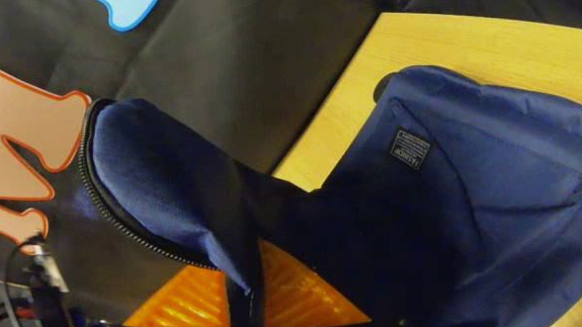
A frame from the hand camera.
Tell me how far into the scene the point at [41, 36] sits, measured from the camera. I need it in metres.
0.291 metres.

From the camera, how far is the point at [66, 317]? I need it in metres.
0.290 metres.

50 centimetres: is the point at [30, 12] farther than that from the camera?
No.

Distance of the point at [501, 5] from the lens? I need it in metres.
0.451 metres.

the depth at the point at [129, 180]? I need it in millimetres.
103 millimetres.

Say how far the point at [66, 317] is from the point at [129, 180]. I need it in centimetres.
37.7 centimetres.

